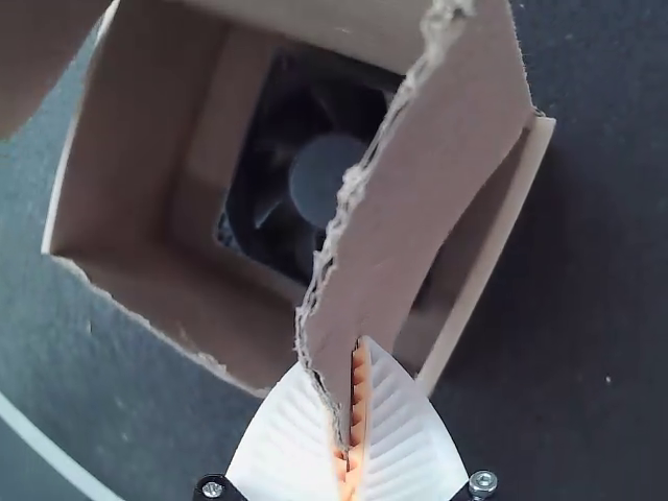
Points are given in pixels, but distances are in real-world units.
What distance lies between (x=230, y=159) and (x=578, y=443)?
22.6 centimetres

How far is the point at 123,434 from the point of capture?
0.346 m

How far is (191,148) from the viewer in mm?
291

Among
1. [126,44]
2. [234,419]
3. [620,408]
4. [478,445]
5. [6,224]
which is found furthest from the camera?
[6,224]

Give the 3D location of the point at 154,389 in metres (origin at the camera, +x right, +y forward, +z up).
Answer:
(-0.114, 0.329, -0.078)

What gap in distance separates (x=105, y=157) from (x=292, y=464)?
179mm

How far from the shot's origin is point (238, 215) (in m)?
0.245

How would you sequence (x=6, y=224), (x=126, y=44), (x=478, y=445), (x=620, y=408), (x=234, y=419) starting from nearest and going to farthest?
(x=126, y=44), (x=620, y=408), (x=478, y=445), (x=234, y=419), (x=6, y=224)

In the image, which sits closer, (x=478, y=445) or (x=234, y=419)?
(x=478, y=445)

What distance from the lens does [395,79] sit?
0.237 m

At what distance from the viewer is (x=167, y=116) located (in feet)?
0.863

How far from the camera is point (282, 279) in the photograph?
0.934ft

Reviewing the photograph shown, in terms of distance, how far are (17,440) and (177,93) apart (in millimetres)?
343

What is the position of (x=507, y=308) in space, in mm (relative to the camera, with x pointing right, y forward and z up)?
(75, 253, -21)

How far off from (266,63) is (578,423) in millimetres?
235

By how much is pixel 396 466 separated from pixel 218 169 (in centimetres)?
21.0

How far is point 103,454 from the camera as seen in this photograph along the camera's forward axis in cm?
35.7

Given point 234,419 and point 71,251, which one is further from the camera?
point 234,419

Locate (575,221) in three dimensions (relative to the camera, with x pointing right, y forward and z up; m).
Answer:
(0.104, 0.237, 0.018)

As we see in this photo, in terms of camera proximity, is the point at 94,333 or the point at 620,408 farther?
the point at 94,333

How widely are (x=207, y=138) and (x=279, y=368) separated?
0.435ft

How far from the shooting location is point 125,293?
22.4cm

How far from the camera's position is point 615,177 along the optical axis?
0.747ft
